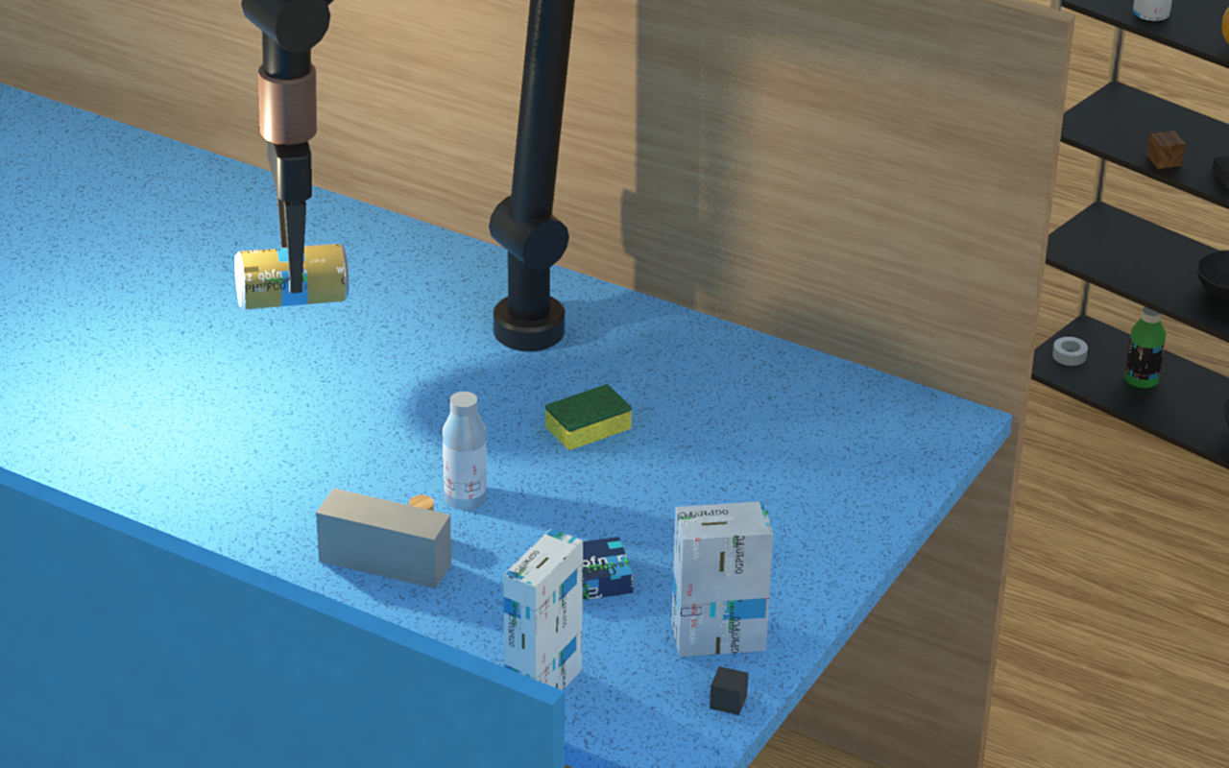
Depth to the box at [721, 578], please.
9.5 feet
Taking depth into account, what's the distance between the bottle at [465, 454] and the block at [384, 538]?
0.5 feet
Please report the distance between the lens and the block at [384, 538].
9.9 feet
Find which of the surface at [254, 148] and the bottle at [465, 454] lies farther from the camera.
The surface at [254, 148]
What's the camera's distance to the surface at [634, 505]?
10.4 feet
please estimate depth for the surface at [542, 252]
11.0 feet
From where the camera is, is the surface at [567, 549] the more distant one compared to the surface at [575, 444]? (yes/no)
No
